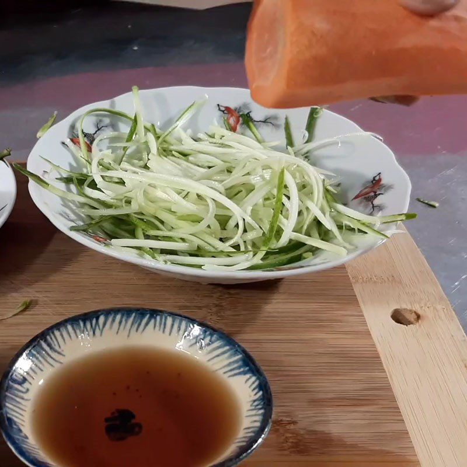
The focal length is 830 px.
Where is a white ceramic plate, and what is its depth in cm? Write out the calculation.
Position in the image: (170, 104)
Opposite edges: (30, 156), (407, 177)
Size in pixels = sqrt((407 - 30)^2 + (177 - 156)^2) = 378 px
Actual size ≈ 20.4 cm
Depth = focal length * actual size / size in pixels = 830 * 20.4 / 378 = 44.8 cm
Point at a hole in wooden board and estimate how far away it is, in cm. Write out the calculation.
Position in the image: (405, 316)
Opposite edges: (390, 314), (420, 318)
Size in pixels = sqrt((420 - 390)^2 + (318 - 314)^2) = 30 px
Actual size ≈ 1.4 cm
Depth = focal length * actual size / size in pixels = 830 * 1.4 / 30 = 38.7 cm
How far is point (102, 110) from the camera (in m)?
0.464
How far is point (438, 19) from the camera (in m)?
0.309
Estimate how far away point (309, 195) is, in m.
0.428
